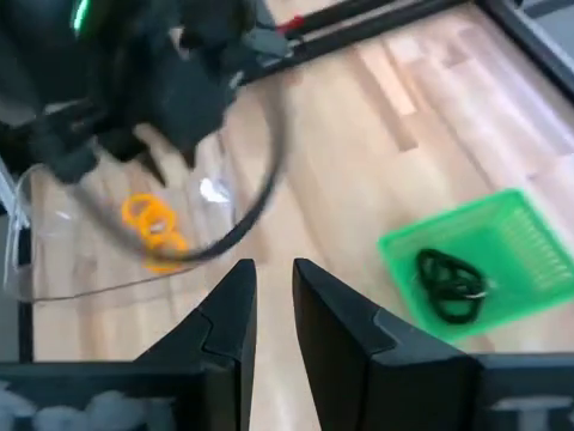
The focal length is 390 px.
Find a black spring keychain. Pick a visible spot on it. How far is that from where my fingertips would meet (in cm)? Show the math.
Where the fingertips would meet: at (283, 281), depth ≈ 10.9 cm
Black spring keychain: at (452, 279), depth ≈ 39.8 cm
Forward = object depth − fingertip depth = 39.8 − 10.9 = 28.9 cm
Right of the fingertips ≈ 20.2 cm
Down from the fingertips ≈ 4.7 cm
Total distance = √(forward² + right² + down²) = √(28.9² + 20.2² + 4.7²) = 35.6 cm
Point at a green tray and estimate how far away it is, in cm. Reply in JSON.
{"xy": [494, 232], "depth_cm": 41.9}
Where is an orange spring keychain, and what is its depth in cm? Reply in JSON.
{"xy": [148, 216], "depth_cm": 51.9}
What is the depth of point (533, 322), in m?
0.381
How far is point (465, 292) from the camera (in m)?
0.387
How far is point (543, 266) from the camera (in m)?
0.376
